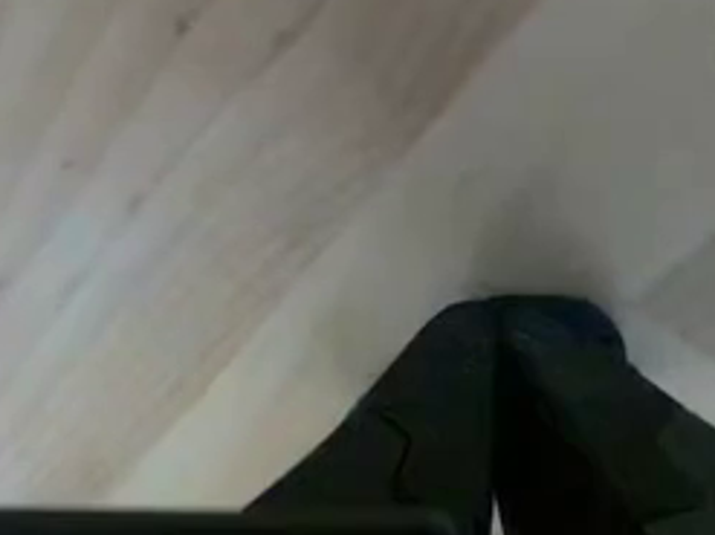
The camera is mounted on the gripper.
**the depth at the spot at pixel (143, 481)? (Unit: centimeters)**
I'd say 13.2 cm.

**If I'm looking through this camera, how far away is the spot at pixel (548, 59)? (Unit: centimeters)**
8.6 cm from the camera.

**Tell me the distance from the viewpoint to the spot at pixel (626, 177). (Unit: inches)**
3.6 in.

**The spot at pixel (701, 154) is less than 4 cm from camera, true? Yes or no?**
No.

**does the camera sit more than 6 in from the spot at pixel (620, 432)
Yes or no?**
No.

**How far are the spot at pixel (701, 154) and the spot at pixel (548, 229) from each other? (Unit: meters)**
I'd say 0.017 m.

